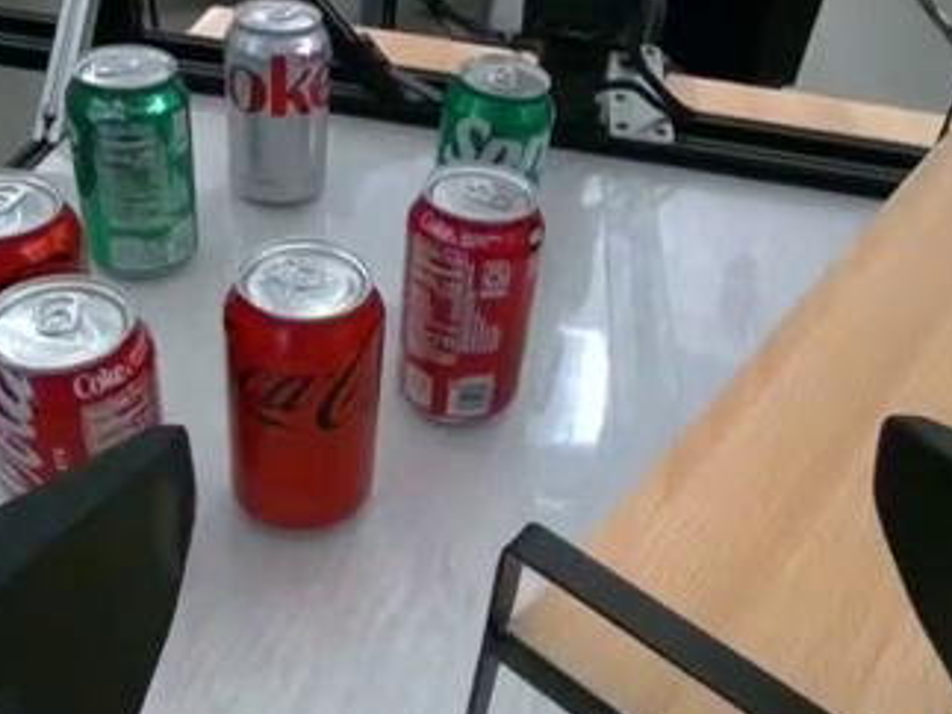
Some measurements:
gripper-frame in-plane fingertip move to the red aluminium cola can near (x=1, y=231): 0.19 m left; 0.05 m down
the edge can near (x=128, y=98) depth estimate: 0.49 m
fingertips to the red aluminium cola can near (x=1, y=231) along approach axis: 0.27 m
